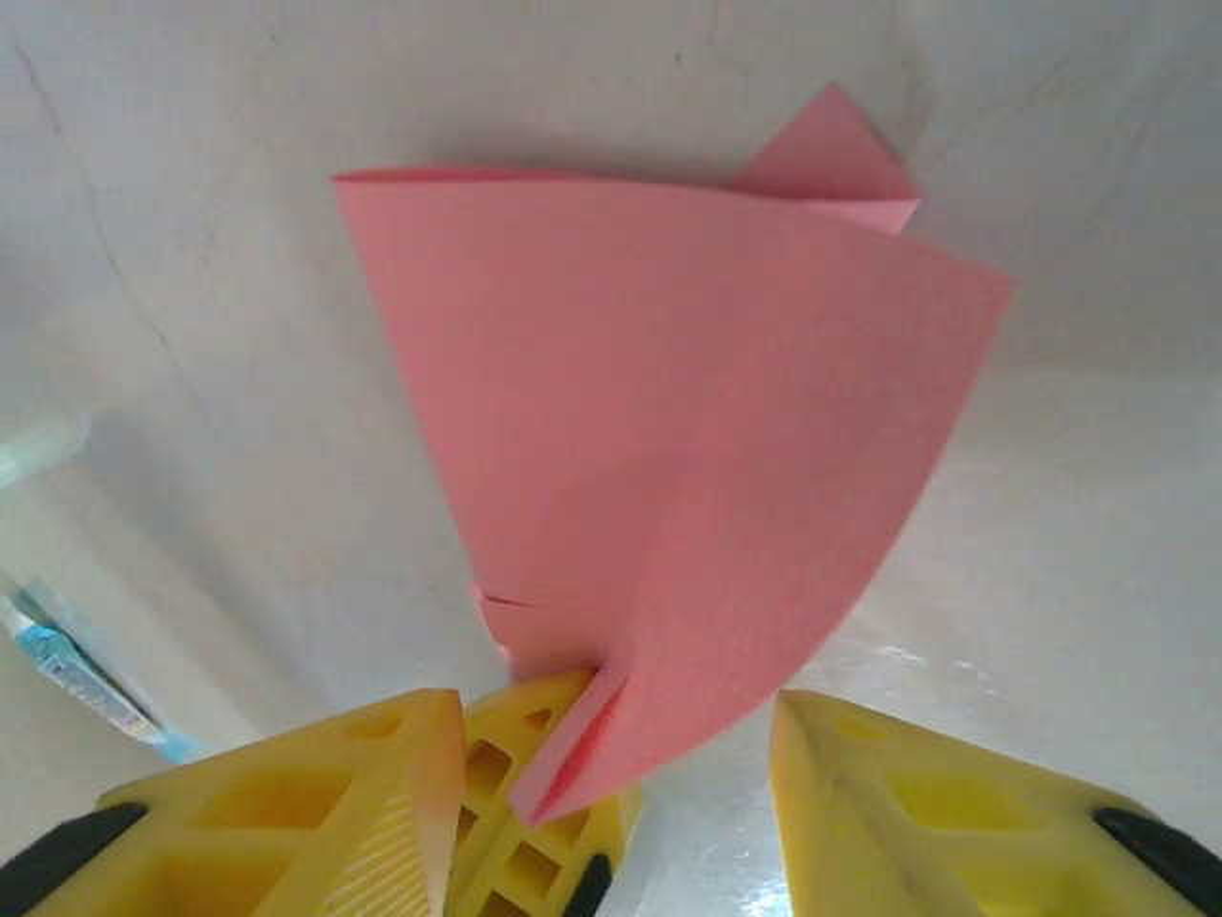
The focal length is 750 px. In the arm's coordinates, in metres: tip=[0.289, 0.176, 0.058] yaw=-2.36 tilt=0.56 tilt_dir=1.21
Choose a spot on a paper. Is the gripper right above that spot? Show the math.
Paper: pixel (690, 396)
Going straight down, the gripper lands at: (724, 559)
Gap right in the picture: about -0.009 m
Gap up in the picture: about 0.026 m
Picture right, in the arm's axes = (cos(yaw), sin(yaw)) = (cos(-2.36), sin(-2.36)) = (-0.710, -0.704)
Picture up, in the arm's axes = (-sin(yaw), cos(yaw)) = (0.704, -0.710)
Move = gap right * picture right + gap up * picture up = -0.009 * (-0.710, -0.704) + 0.026 * (0.704, -0.710) = (0.025, -0.012) m
New position = tip + move = (0.289, 0.176) + (0.025, -0.012) = (0.314, 0.164) m
Distance to move = sqrt(0.025^2 + (-0.012)^2) = 0.028 m
Lined up (within 0.02 m)? 0.028 >= 0.02, so no
